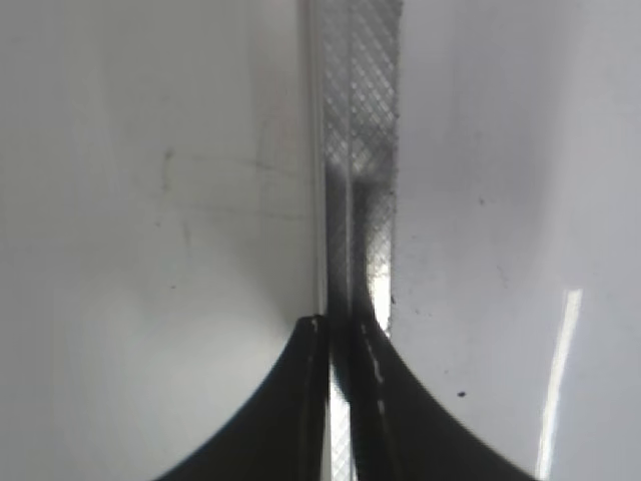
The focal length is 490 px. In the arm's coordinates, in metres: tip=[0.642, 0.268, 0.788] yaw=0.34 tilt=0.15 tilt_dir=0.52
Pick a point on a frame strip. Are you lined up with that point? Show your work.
Frame strip: at (361, 131)
Spot straight below the gripper: (324, 344)
Offset right in the picture ≈ 0.007 m
Offset up in the picture ≈ 0.056 m
Picture right, in the arm's axes = (cos(yaw), sin(yaw)) = (cos(0.34), sin(0.34)) = (0.943, 0.333)
Picture up, in the arm's axes = (-sin(yaw), cos(yaw)) = (-0.333, 0.943)
Move = offset right · picture right + offset up · picture up = 0.007 · (0.943, 0.333) + 0.056 · (-0.333, 0.943) = (-0.012, 0.055) m
New position = tip + move = (0.642, 0.268) + (-0.012, 0.055) = (0.630, 0.323) m
Distance to move = √((-0.012)² + 0.055²) = 0.056 m
Lined up (within 0.02 m)? 0.056 ≥ 0.02, so no
